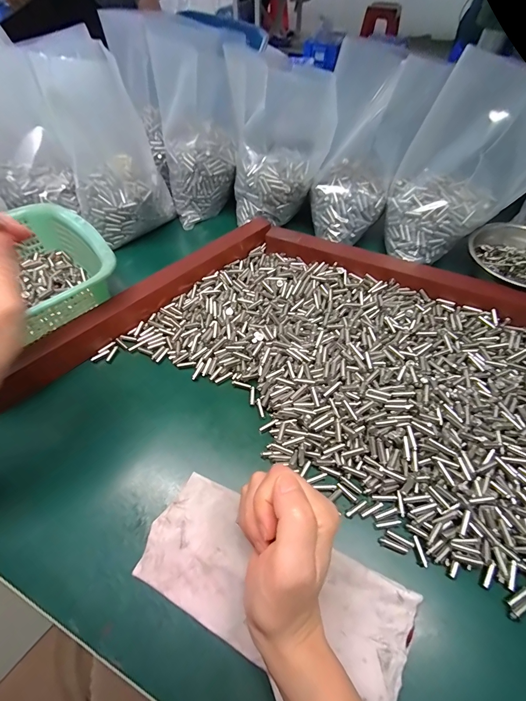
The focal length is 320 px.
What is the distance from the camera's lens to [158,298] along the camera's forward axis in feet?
1.301

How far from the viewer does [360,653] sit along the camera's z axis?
0.213 m

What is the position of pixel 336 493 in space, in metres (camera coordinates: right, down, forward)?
(0.063, 0.123, 0.276)

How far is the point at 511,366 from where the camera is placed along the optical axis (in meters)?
0.343

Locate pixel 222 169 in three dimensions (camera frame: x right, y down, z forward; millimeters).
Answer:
(-60, -273, 482)

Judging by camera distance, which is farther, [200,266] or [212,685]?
[200,266]

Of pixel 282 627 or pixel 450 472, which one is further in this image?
pixel 450 472

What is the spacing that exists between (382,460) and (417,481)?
31 mm

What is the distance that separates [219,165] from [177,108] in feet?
0.287

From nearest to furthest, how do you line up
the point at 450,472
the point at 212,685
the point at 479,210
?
the point at 212,685
the point at 450,472
the point at 479,210

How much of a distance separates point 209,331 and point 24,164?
37.4 centimetres

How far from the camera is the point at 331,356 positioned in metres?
0.340

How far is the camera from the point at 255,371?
1.123 ft

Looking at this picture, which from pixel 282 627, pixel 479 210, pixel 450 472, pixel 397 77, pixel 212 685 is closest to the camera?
pixel 282 627

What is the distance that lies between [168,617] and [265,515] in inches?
4.96

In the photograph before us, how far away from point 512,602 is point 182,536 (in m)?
0.247

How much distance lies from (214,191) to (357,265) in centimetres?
25.8

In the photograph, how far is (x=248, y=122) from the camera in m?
0.431

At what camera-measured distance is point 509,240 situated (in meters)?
0.426

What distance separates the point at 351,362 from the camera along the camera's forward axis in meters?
0.327

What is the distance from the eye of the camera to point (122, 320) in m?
0.373

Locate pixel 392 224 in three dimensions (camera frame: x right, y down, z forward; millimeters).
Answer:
(175, -171, 431)

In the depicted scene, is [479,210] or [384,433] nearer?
[384,433]
